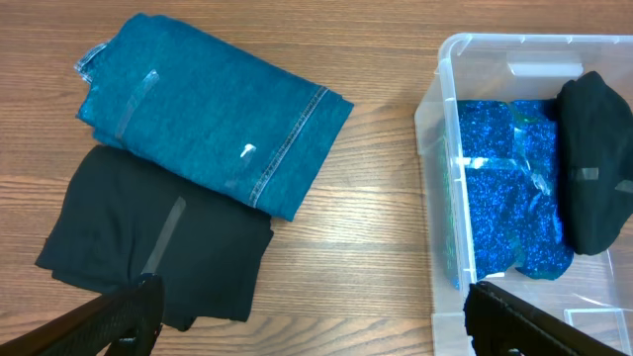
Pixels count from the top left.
(1) The blue denim cloth at column 190, row 103: nearer than 60 cm to the end effector's fingertips? Format: JSON
Solution: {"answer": true}
(2) Teleop check — nudging the hand 38 cm forward, would it still be short of the black cloth at column 124, row 192? Format: JSON
Solution: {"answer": false}
(3) Quick one: lateral offset from the jaws to the black cloth at column 124, row 192, in cm? Format: JSON Count right as positive.
Solution: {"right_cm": -22.5}
